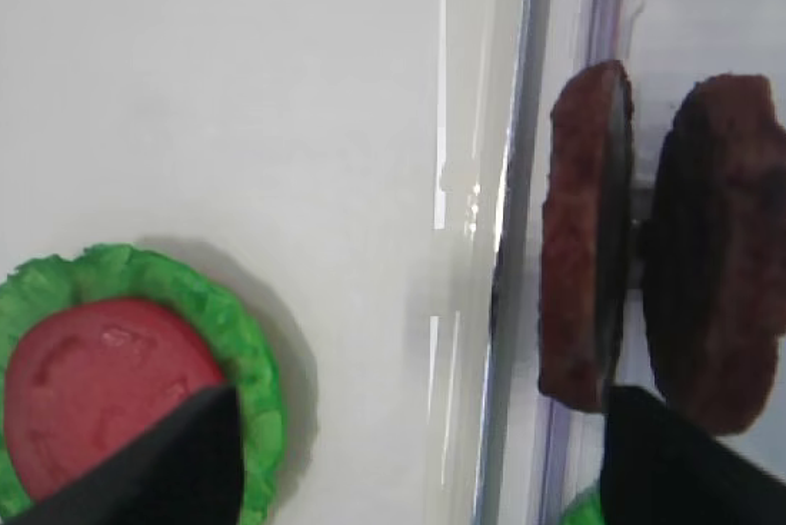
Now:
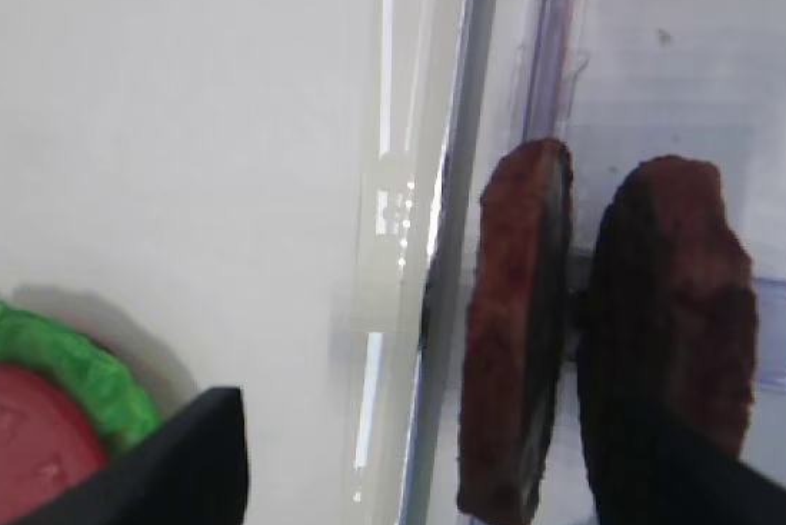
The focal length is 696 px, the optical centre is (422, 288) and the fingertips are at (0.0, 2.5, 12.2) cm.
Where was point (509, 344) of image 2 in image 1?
[581, 231]
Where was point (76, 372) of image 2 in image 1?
[195, 304]
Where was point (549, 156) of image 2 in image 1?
[612, 72]
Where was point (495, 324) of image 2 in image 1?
[568, 215]
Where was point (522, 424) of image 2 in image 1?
[596, 307]
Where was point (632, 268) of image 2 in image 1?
[691, 176]
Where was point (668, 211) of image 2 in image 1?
[721, 115]
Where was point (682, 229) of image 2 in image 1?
[734, 126]
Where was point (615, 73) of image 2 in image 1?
[670, 16]
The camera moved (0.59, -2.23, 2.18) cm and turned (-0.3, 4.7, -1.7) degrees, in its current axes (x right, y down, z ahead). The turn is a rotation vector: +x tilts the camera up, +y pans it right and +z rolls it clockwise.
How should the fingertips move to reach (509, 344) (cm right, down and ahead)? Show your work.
Same point in image 1: (581, 231)
Lens distortion: small
Corrected for the turn = (581, 231) rotated by (0.3, -4.7, 1.7) degrees = (524, 232)
Parallax in y = 232 - 344 = -112 px
Pixels from centre = 232 - 288 = -56 px
Depth = (focal length * move down - pixels from centre * move ahead) / parallax = (696 * (-2.23) - (-56) * 2.18) / (-112) = (-1552.08 - (-122.08)) / (-112) = -1430 / (-112) = 12.8 cm
Right of the camera = (x - centre x) * depth / focal length = (509 - 422) * 12.8 / 696 = 1.6 cm
Down from the camera = (y - centre y) * depth / focal length = (344 - 288) * 12.8 / 696 = 1.0 cm
From the fingertips = (right, down, depth) - fingertips = (1.6, 1.0, 12.8) - (0.0, 2.5, 12.2) = (1.6, -1.5, 0.6) cm
Between the fingers? maybe
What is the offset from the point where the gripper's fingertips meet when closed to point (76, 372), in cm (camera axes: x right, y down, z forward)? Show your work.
Same point in image 1: (195, 304)
Lens distortion: small
Corrected for the turn = (195, 304) rotated by (0.3, -4.7, 1.7) degrees = (130, 293)
Parallax in y = 293 - 372 = -79 px
Pixels from centre = 293 - 288 = 5 px
Depth = (focal length * move down - pixels from centre * move ahead) / parallax = (696 * (-2.23) - 5 * 2.18) / (-79) = (-1552.08 - 10.9) / (-79) = -1562.98 / (-79) = 19.8 cm
Right of the camera = (x - centre x) * depth / focal length = (76 - 422) * 19.8 / 696 = -9.8 cm
Down from the camera = (y - centre y) * depth / focal length = (372 - 288) * 19.8 / 696 = 2.4 cm
From the fingertips = (right, down, depth) - fingertips = (-9.8, 2.4, 19.8) - (0.0, 2.5, 12.2) = (-9.8, -0.1, 7.6) cm
Between the fingers? no
